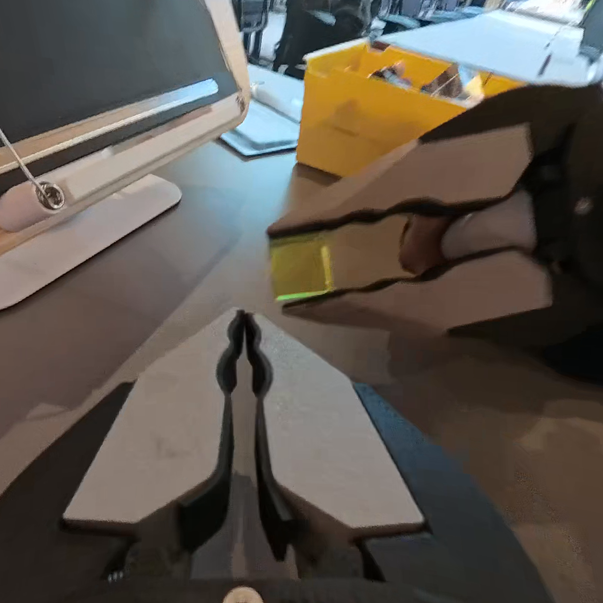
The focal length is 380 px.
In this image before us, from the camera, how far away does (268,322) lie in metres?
0.122

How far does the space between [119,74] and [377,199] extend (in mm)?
169

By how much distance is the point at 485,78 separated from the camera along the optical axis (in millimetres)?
543

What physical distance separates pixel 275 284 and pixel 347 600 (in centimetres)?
11.9

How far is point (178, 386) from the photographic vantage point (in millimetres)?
89

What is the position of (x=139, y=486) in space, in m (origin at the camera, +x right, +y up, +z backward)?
(-0.030, -0.034, -0.063)

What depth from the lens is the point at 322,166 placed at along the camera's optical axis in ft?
1.548

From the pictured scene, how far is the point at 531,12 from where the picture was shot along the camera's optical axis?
4929 millimetres

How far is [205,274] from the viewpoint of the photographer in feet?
0.941

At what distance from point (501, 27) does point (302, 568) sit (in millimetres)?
3546

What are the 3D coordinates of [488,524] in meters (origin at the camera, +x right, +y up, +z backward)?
(0.031, -0.038, -0.065)

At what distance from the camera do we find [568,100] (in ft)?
0.545

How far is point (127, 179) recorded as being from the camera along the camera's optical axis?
21.7 cm

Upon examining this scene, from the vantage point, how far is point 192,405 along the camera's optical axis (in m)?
0.084

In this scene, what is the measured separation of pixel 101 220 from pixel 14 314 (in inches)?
4.59

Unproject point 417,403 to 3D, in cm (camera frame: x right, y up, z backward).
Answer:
(7.0, -6.4, -24.2)

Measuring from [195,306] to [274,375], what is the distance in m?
0.175
